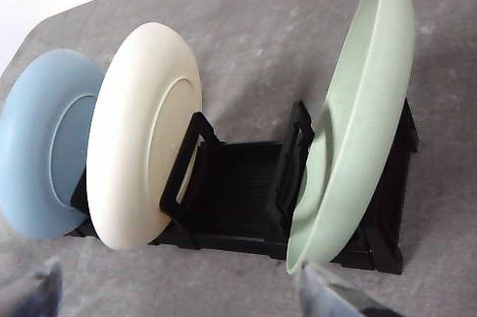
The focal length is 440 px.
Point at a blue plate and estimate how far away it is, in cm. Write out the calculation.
Pixel: (43, 129)
Opposite edges: (33, 238), (55, 50)
Size in the image = sqrt((55 - 33)^2 + (238 - 50)^2) = 189 px
Real size ≈ 18.1 cm
Depth = focal length * real size / size in the image = 440 * 18.1 / 189 = 42.1 cm
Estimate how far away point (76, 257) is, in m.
0.519
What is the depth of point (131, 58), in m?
0.306
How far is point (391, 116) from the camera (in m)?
0.210
